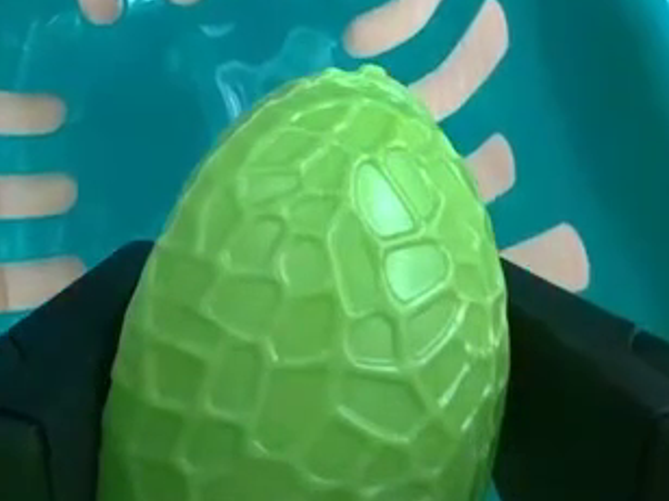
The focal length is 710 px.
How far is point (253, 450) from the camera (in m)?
0.07
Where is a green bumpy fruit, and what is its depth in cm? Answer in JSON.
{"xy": [303, 415], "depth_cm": 6.7}
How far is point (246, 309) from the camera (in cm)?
7.0
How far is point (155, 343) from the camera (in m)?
0.07
